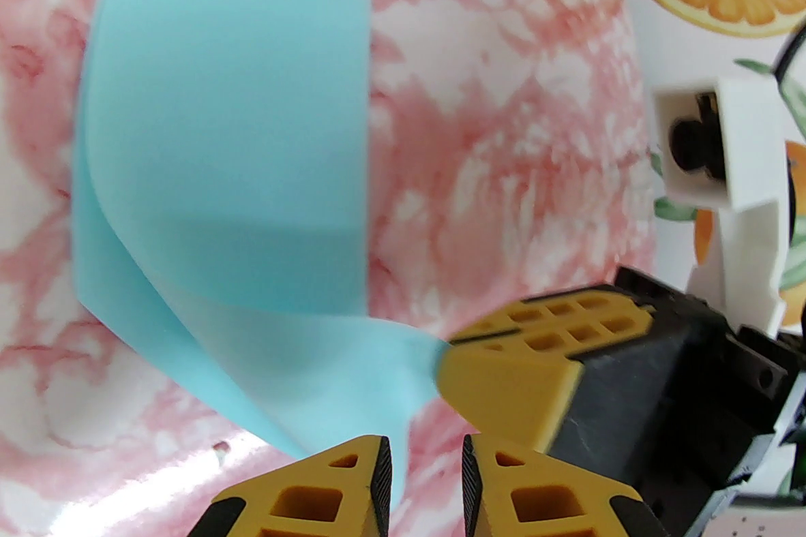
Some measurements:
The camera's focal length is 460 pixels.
Input: To aim at the sheet seen at 226,146, where should the TCP go, across and up or down? Tell me briefly.
Output: 4.8 cm left and 4.8 cm up to line up with the sheet seen at 226,146.
Input: How far forward of the tool tip is the sheet seen at 226,146, along the tool axis? Tell me briefly.
Output: 5.8 cm along the approach axis.
